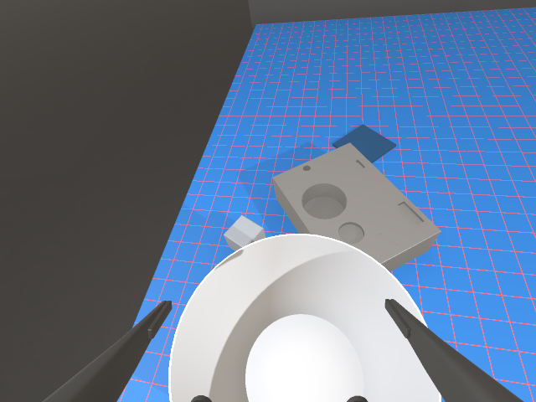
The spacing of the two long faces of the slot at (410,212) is 0.9 centimeters.
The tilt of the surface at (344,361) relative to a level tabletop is 0°.
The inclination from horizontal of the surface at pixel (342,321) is 72°.
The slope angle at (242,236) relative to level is 0°.
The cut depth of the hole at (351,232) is 0.5 centimeters.
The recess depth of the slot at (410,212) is 0.4 centimeters.
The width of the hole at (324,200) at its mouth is 5.2 centimeters.
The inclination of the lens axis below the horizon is 53°.
